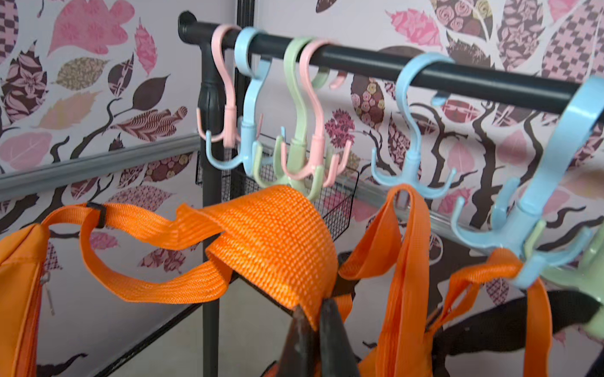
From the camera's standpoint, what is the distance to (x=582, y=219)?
1.488ft

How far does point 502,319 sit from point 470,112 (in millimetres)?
374

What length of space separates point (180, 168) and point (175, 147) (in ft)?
0.231

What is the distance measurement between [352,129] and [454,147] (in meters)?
0.217

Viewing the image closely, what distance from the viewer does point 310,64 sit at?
22.4cm

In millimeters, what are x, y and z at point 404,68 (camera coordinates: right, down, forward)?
(68, -75, 180)

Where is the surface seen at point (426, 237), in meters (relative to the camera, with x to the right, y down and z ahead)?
(0.096, 0.034, 0.221)

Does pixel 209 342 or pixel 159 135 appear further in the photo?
pixel 159 135

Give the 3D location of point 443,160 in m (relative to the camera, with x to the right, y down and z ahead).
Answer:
(0.278, -0.053, 0.550)

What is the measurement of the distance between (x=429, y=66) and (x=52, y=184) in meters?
0.602

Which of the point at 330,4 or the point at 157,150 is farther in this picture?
the point at 157,150

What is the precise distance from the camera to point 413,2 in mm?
483

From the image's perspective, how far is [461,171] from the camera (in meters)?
0.537

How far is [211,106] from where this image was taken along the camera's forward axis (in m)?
0.299

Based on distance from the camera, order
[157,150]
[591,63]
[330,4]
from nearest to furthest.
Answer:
[591,63] → [330,4] → [157,150]

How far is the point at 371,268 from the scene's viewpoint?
23.4 cm

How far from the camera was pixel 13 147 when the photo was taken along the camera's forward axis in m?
0.470

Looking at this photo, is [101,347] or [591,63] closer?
[591,63]

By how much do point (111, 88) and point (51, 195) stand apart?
20.4cm

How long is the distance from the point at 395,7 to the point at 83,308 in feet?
2.818

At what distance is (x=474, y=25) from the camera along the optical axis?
443 mm

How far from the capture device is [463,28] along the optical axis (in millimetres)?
454

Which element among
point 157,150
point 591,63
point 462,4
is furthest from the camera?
point 157,150
